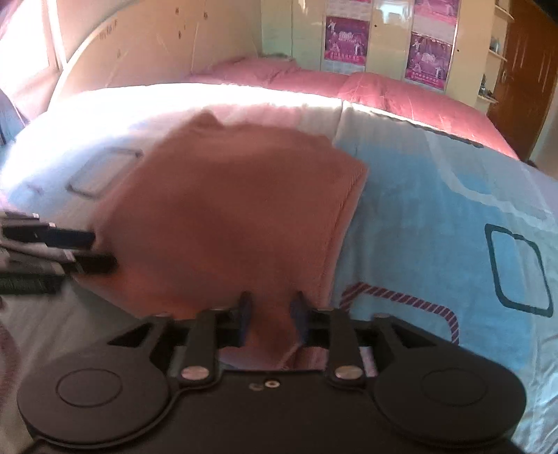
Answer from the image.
Give me the range from the camera to the bedsheet at (436, 210). (Unit: cm)
=> 23.8 centimetres
Which of the point at (454, 349) and the point at (341, 256) is at the front, depth-wise?
=> The point at (454, 349)
I want to know how far the point at (114, 231) is from the camera. (Unit: cm)
=> 16.6 centimetres
I need to know: is the point at (209, 177) nearer the camera than the point at (259, 136) is? Yes or no?
=> Yes
From the camera's point of view, is the point at (228, 95) more than 60 centimetres away? Yes or no?
=> No
From where this photo was taken, how far away is the point at (259, 248), in cm?
=> 15.8 centimetres
Quick check: how far is the point at (228, 95) from the bedsheet at (436, 210), in cm?
=> 41.3 centimetres
